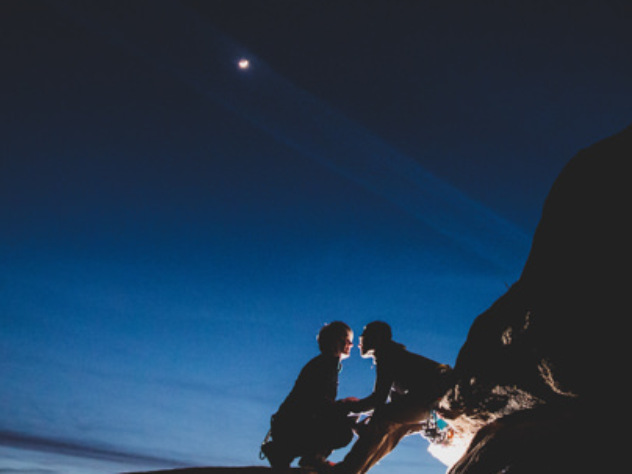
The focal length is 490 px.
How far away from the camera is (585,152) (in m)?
4.21

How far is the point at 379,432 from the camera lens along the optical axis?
24.2 ft

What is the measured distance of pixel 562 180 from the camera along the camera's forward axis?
4.38 metres

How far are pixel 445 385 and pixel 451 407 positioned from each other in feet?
1.08

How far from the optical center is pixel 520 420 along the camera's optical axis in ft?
17.0

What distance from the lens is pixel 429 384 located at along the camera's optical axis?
7.02 meters

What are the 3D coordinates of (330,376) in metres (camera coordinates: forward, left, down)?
(7.78, -0.42, 2.10)

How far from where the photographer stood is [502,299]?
565 cm

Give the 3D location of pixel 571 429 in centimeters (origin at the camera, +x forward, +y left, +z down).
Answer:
(373, -219, 165)

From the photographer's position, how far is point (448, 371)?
6914 millimetres

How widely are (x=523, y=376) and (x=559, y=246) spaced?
1.58 meters

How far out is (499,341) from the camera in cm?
525

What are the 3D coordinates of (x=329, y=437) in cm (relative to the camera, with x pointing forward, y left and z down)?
(744, -38, 288)

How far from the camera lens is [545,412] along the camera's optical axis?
4.90 metres
